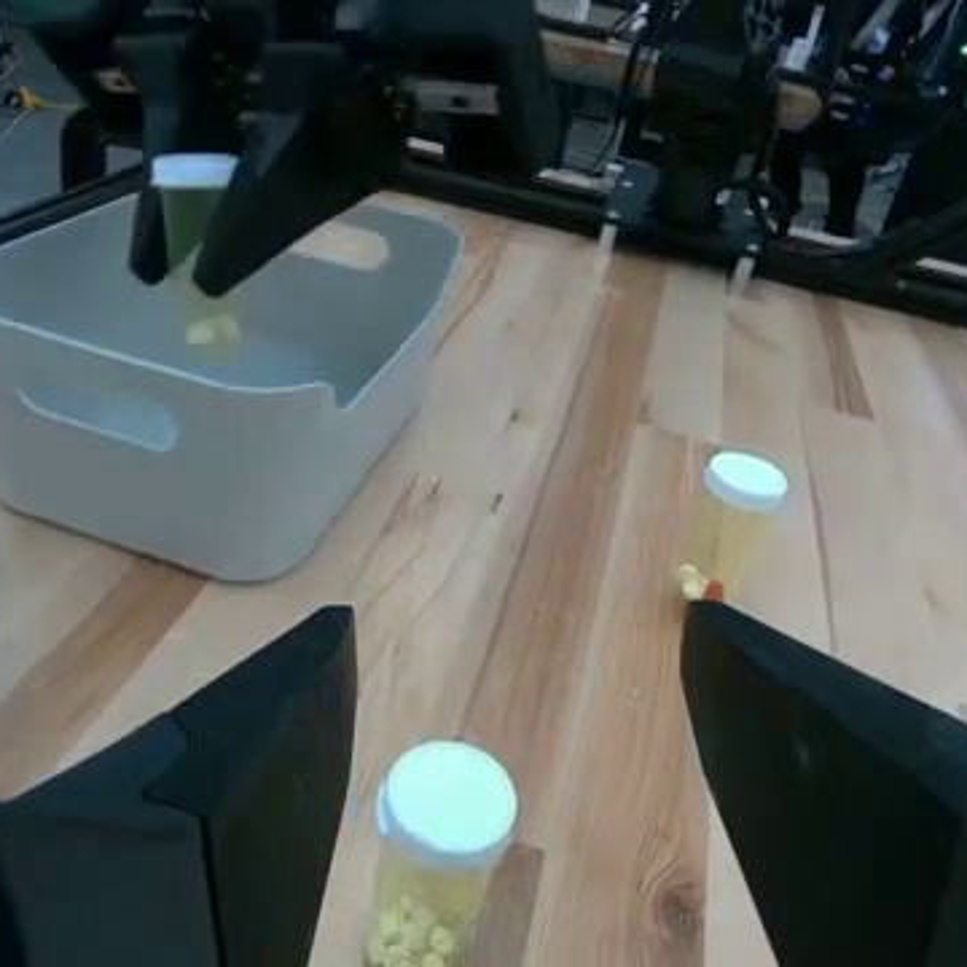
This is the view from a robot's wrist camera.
Operator: With 300 mm more along my pointing direction, would I still be short of the basket at (229, 428)? Answer yes or no.
Robot: no
Operator: Measure the sideways offset of the basket at (229, 428) from the jaws. (in mm)
Robot: 78 to the left
